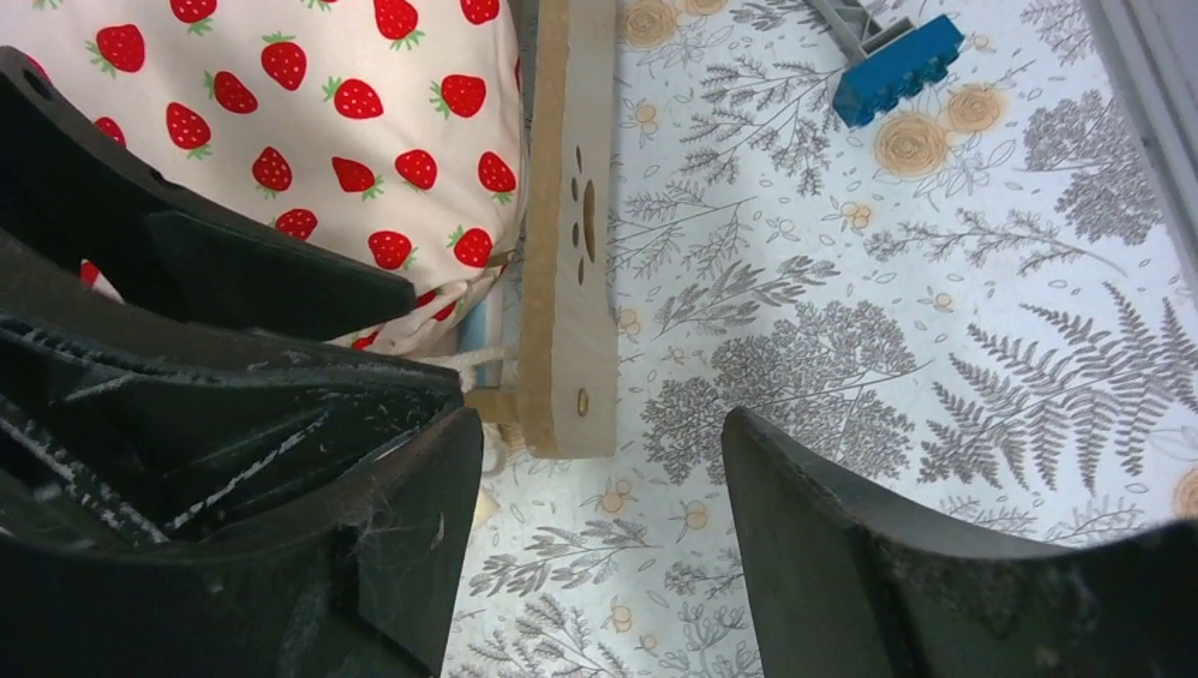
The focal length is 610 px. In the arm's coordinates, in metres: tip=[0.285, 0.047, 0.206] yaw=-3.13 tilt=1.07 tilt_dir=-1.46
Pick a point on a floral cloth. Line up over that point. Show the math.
Floral cloth: at (896, 281)
Where the gripper would land: (666, 445)
Gap right in the image ≈ 0.130 m
Gap up in the image ≈ 0.088 m
Image right, in the arm's axes = (cos(yaw), sin(yaw)) = (cos(-3.13), sin(-3.13)) = (-1.000, -0.012)
Image up, in the arm's axes = (-sin(yaw), cos(yaw)) = (0.012, -1.000)
Move = gap right * image right + gap up * image up = 0.130 * (-1.000, -0.012) + 0.088 * (0.012, -1.000) = (-0.129, -0.090) m
Target = tip + move = (0.285, 0.047) + (-0.129, -0.090) = (0.156, -0.043) m
Distance to move = sqrt((-0.129)^2 + (-0.090)^2) = 0.157 m
Already lined up (within 0.02 m)? 0.157 >= 0.02, so no
